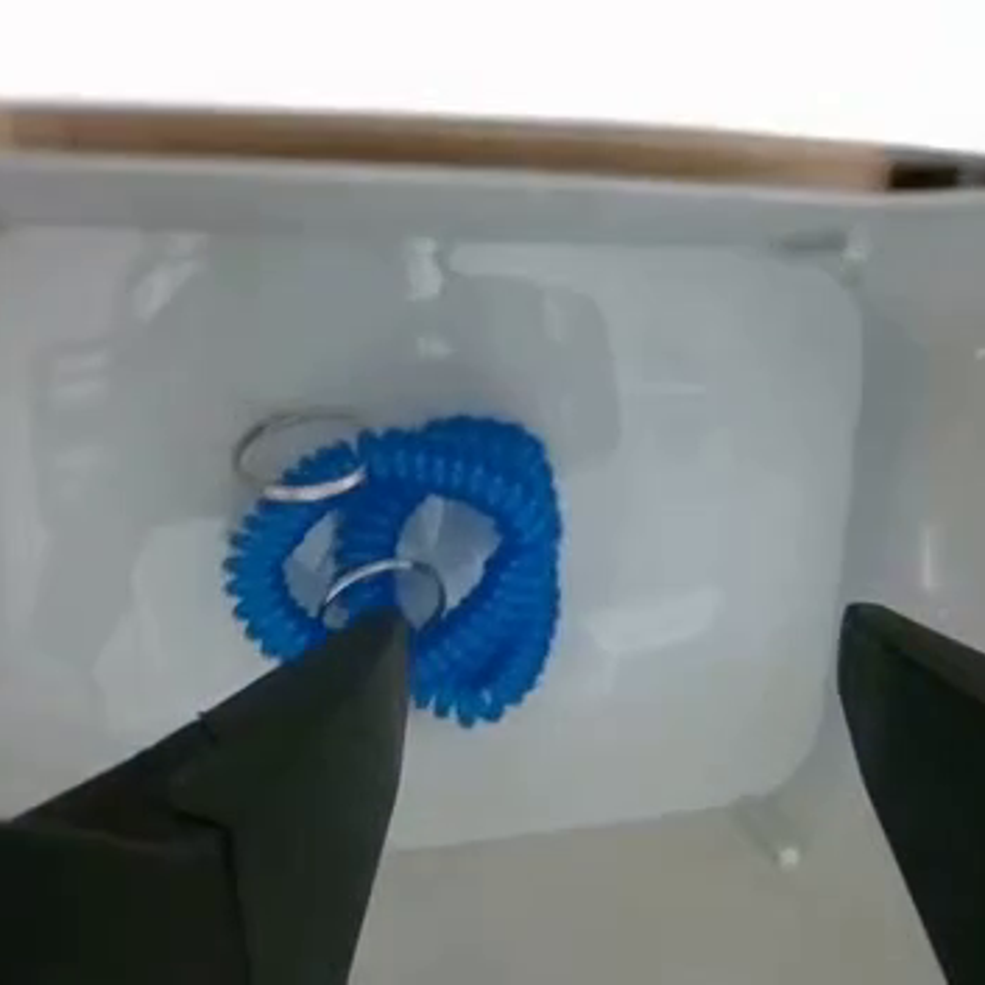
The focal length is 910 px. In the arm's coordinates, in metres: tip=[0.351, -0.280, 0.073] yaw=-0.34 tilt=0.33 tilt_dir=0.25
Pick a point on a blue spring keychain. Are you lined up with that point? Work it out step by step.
Blue spring keychain: at (403, 565)
Where the gripper would land: (508, 539)
Gap right in the picture: about -0.017 m
Gap up in the picture: about -0.006 m
Picture right, in the arm's axes = (cos(yaw), sin(yaw)) = (cos(-0.34), sin(-0.34)) = (0.943, -0.333)
Picture up, in the arm's axes = (-sin(yaw), cos(yaw)) = (0.333, 0.943)
Move = gap right * picture right + gap up * picture up = -0.017 * (0.943, -0.333) + (-0.006) * (0.333, 0.943) = (-0.018, 0.000) m
Target = tip + move = (0.351, -0.280) + (-0.018, 0.000) = (0.333, -0.280) m
Distance to move = sqrt((-0.018)^2 + 0.000^2) = 0.018 m
Lined up (within 0.02 m)? 0.018 < 0.02, so yes
